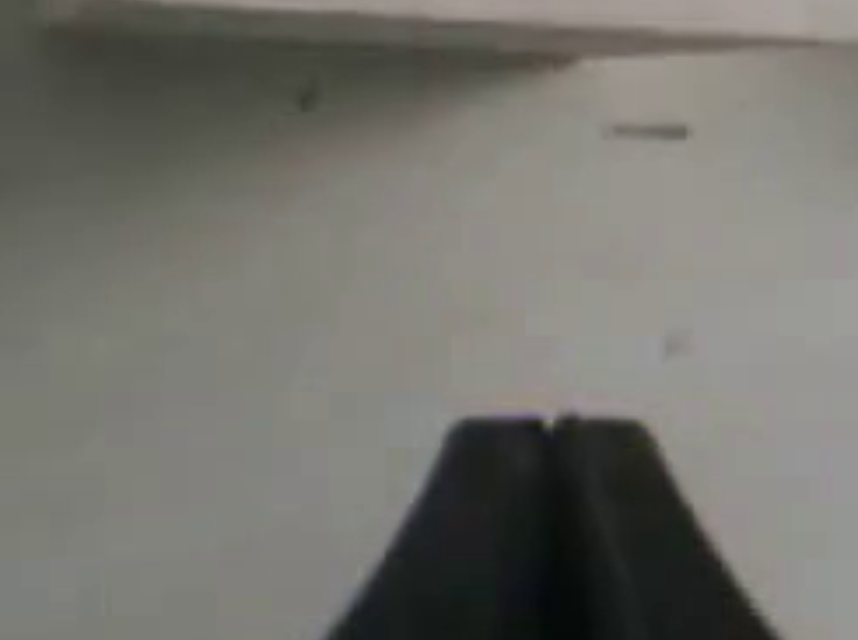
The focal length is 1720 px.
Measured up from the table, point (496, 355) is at 0 millimetres.
